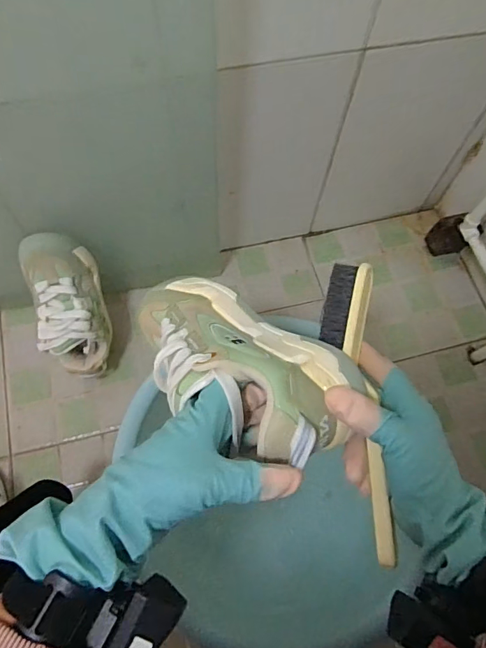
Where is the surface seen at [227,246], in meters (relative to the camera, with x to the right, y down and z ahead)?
(-0.030, -0.147, 0.851)

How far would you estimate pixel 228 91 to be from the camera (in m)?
0.560

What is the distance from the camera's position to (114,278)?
0.781 metres

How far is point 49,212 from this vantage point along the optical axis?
2.225 ft

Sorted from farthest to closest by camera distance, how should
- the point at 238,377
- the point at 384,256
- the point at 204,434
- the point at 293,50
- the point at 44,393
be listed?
the point at 384,256 > the point at 44,393 > the point at 293,50 > the point at 238,377 > the point at 204,434

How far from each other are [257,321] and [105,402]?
48.5cm

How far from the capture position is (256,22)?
1.639ft

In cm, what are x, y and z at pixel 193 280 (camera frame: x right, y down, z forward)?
(-4.8, -4.3, 44.0)

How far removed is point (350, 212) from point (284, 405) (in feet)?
2.192

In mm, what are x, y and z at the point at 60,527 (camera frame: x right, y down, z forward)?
(-107, 119, 262)

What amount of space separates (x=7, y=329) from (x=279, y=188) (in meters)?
0.557

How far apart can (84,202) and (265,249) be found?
0.356 m

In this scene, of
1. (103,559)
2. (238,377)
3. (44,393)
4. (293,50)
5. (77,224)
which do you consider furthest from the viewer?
(44,393)

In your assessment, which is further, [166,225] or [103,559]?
[166,225]

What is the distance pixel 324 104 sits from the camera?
0.631 meters

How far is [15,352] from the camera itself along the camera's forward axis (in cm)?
81.5

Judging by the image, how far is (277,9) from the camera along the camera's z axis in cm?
49.1

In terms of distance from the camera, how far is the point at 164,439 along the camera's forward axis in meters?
0.293

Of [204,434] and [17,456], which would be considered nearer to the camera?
[204,434]

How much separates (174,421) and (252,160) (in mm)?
506

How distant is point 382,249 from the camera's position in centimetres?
88.9

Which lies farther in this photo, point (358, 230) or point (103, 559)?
point (358, 230)

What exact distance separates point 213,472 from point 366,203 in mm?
725
